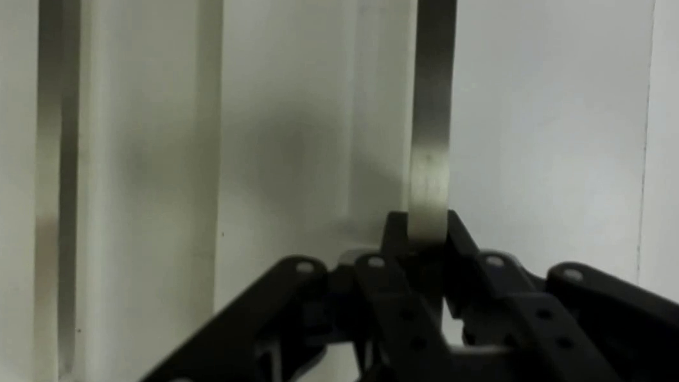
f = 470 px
Quick sanity check: pixel <186, 33> more than 560 mm out from the camera? Write 1 for yes and 0 for no. 0
depth of pixel <205, 65> 233 mm
How far do you reckon pixel <126, 222> is from pixel <42, 219>? 39 mm
I want to know how far pixel <126, 222> is from the camera. 242 mm
Find the distance between pixel <42, 219> and the camera. 211 mm
Of pixel <429, 201> and pixel <374, 354>, which is a longer way from the camera? pixel <429, 201>
Based on this photo, what's the distance between pixel <406, 216> and pixel <429, 201>? 11 mm
Depth reading at pixel <406, 216>? 158 mm
